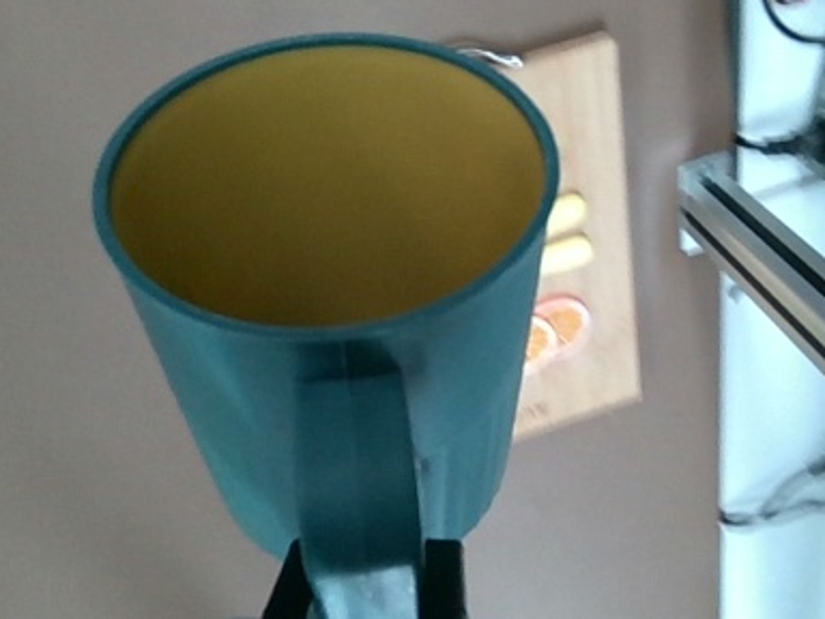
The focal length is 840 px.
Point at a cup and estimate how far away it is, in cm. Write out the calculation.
Position in the image: (321, 209)
Edge pixels: (259, 45), (480, 516)
Apparent size = sqrt((480 - 259)^2 + (516 - 45)^2) = 520 px
Physical size: about 11.8 cm
Depth = focal length * physical size / apparent size = 840 * 11.8 / 520 = 19.1 cm
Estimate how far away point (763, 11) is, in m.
0.582
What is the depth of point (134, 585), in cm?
74.6
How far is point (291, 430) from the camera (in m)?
0.150
